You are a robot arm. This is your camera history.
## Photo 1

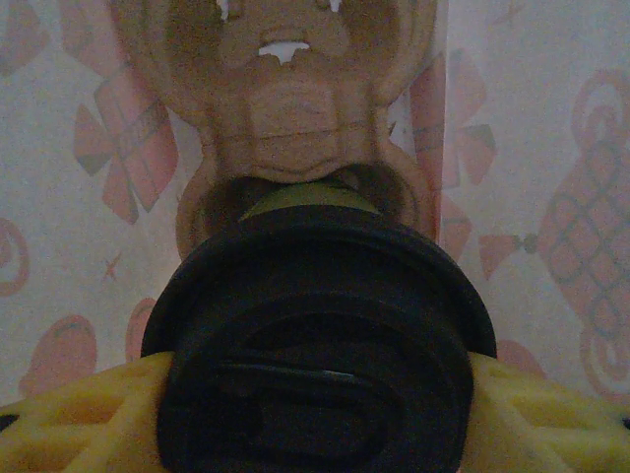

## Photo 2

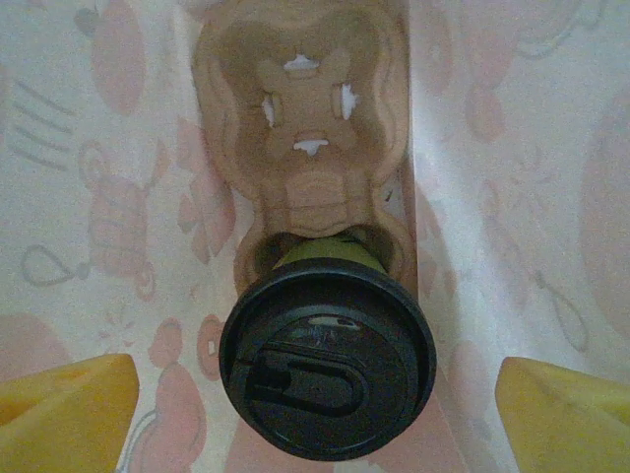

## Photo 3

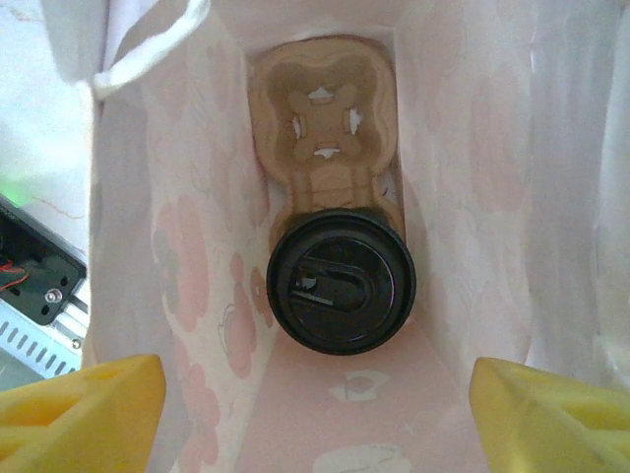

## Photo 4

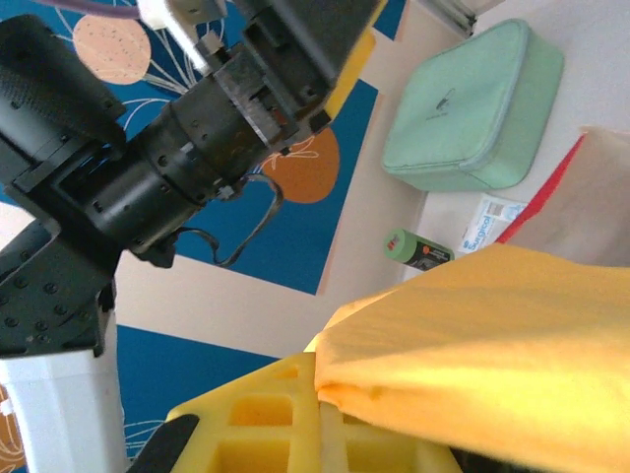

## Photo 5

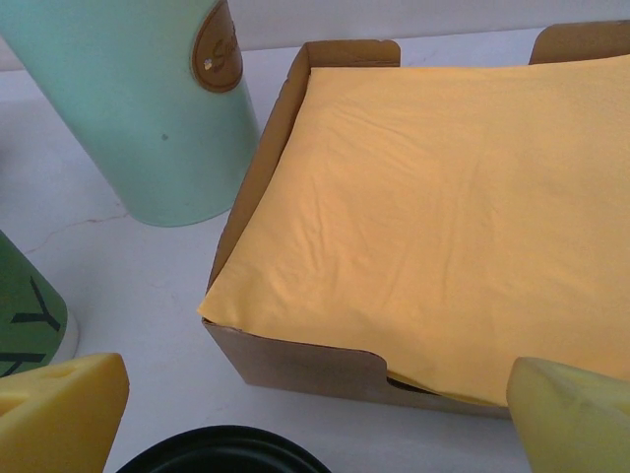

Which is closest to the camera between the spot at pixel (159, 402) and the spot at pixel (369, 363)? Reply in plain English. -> Comparing the spot at pixel (159, 402) with the spot at pixel (369, 363), the nearer to the camera is the spot at pixel (369, 363).
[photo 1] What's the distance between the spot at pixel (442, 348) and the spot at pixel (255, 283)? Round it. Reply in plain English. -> The real-world distance between the spot at pixel (442, 348) and the spot at pixel (255, 283) is approximately 4 centimetres.
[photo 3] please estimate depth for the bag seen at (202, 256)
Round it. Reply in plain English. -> The estimated depth of the bag seen at (202, 256) from the camera is 17 centimetres.
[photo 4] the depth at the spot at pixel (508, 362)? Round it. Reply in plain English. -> The spot at pixel (508, 362) lies at roughly 5 centimetres from the camera.
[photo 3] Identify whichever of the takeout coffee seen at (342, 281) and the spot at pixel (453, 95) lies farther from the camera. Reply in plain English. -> Measured from the camera, the farther of the takeout coffee seen at (342, 281) and the spot at pixel (453, 95) is the takeout coffee seen at (342, 281).
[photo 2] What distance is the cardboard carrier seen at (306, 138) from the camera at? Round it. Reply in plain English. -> The depth of the cardboard carrier seen at (306, 138) is 24 centimetres.
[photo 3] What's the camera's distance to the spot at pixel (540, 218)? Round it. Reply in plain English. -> Along the camera's viewing axis, the spot at pixel (540, 218) is 12 centimetres out.
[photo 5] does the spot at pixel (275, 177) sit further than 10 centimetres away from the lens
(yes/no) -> Yes.
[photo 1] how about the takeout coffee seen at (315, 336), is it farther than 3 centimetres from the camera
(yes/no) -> Yes.
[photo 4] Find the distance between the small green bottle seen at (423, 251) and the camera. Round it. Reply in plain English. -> Looking through the camera, the small green bottle seen at (423, 251) is about 58 centimetres away.
